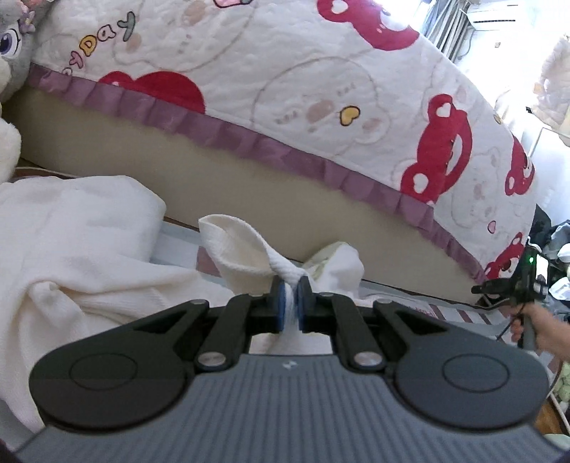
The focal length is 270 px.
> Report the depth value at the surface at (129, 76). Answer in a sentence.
It's about 0.324 meters away.
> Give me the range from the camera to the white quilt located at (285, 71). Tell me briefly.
About 0.373 meters.
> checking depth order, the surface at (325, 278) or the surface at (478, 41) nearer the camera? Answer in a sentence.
I'd say the surface at (325, 278).
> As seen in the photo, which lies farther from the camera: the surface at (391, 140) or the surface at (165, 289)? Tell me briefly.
Farther: the surface at (391, 140)
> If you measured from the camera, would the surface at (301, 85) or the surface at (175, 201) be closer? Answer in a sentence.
That would be the surface at (301, 85).
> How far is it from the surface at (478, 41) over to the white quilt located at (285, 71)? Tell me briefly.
Roughly 2.756 meters.
